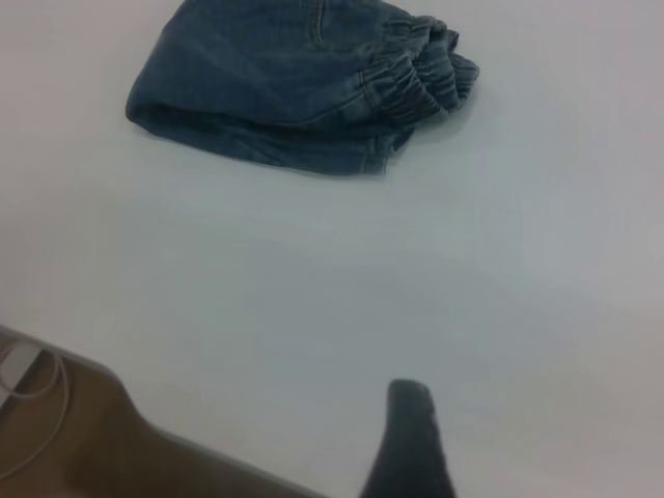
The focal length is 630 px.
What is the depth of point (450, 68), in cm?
51.7
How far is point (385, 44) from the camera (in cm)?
54.8
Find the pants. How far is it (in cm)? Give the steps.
Position in the image: (281, 84)
Edge pixels: (132, 88), (472, 88)
Apparent span = 472 - 132 = 340 px
True span ≈ 29.6 cm
Distance = focal length · true span / apparent span = 630 · 29.6 / 340 = 54.8 cm
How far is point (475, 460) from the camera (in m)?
0.400
